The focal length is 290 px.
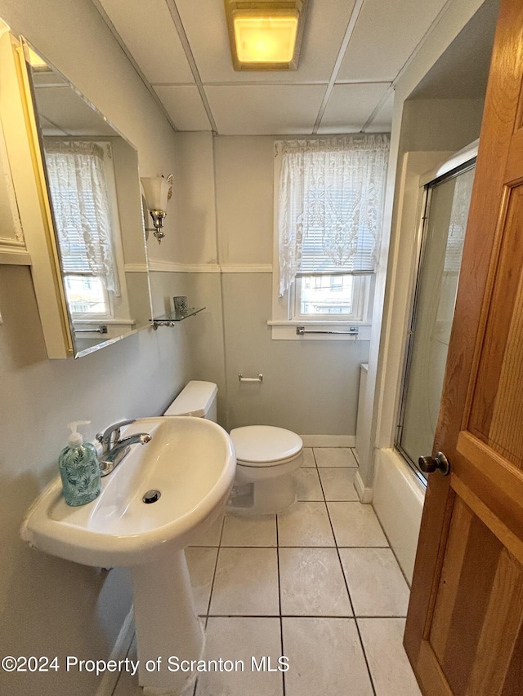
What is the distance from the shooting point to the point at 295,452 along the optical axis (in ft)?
5.53

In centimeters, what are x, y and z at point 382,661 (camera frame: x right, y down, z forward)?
(45, 117, 109)

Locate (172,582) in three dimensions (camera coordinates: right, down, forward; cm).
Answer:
(-29, 76, 96)

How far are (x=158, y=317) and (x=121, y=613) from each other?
124cm

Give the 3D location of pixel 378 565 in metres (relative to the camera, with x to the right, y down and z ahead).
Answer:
(0.58, 1.07, 1.45)

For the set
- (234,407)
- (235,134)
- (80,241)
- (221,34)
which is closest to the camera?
(80,241)

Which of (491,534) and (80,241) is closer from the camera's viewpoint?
(491,534)

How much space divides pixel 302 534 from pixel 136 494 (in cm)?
103

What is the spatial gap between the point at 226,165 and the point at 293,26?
0.95m

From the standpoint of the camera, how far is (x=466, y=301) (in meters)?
0.78

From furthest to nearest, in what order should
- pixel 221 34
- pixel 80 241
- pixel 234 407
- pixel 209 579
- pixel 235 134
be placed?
1. pixel 234 407
2. pixel 235 134
3. pixel 209 579
4. pixel 221 34
5. pixel 80 241

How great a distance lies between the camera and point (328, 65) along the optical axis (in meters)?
1.26

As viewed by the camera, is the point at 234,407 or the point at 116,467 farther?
the point at 234,407

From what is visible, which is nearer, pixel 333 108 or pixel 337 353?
pixel 333 108

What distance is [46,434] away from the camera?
2.56 ft

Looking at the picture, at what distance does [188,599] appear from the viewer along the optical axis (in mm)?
1021

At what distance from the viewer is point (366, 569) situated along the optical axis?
4.69ft

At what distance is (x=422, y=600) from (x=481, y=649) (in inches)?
10.3

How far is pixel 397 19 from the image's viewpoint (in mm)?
1036

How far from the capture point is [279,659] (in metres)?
1.10

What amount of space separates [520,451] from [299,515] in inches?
55.3

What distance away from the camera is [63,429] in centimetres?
84

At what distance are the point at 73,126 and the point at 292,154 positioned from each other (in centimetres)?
141
